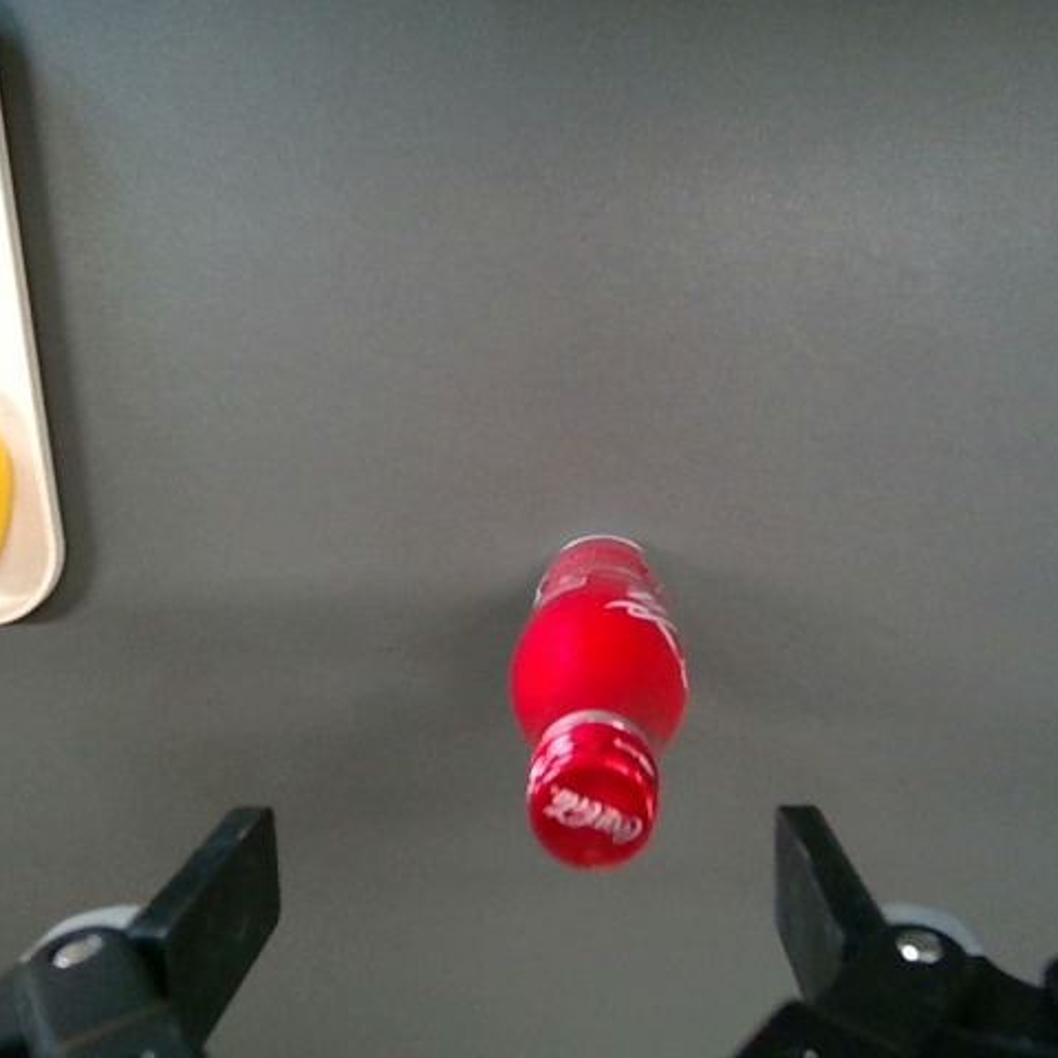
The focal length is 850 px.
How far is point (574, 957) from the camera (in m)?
0.365
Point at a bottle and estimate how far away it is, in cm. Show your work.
Location: (596, 662)
Opposite edges: (512, 702), (684, 702)
Size in the image = 684 - 512 = 172 px
Physical size ≈ 4.4 cm
Depth = focal length * physical size / size in the image = 850 * 4.4 / 172 = 21.7 cm
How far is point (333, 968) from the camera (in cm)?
36.9
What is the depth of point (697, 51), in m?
0.315
